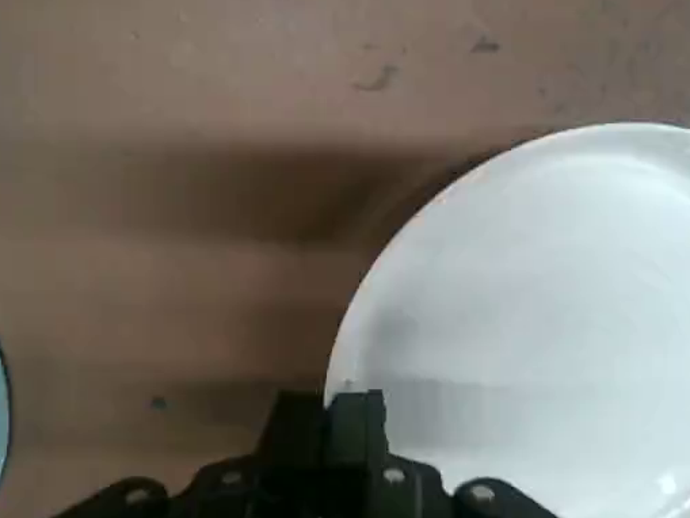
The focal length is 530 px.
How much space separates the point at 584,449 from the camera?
0.194 meters

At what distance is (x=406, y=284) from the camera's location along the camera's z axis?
0.557 ft

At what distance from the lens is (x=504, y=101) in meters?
0.167

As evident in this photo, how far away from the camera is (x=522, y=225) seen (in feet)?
0.548

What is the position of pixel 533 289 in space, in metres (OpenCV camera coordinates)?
(0.064, 0.010, 0.175)

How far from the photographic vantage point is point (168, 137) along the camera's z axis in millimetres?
163

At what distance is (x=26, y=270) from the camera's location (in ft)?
0.560

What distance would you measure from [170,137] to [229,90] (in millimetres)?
24

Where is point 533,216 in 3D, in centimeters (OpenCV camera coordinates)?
(6.1, -1.4, 16.6)

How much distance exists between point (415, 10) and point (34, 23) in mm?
111

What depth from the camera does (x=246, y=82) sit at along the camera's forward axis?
0.160 meters

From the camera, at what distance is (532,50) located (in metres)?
0.164

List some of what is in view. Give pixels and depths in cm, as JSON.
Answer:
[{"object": "round white plastic plate", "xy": [576, 342], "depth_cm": 18.3}]

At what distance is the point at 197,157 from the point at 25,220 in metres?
0.057

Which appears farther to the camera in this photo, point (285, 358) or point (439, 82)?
point (285, 358)

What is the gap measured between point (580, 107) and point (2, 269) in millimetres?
195
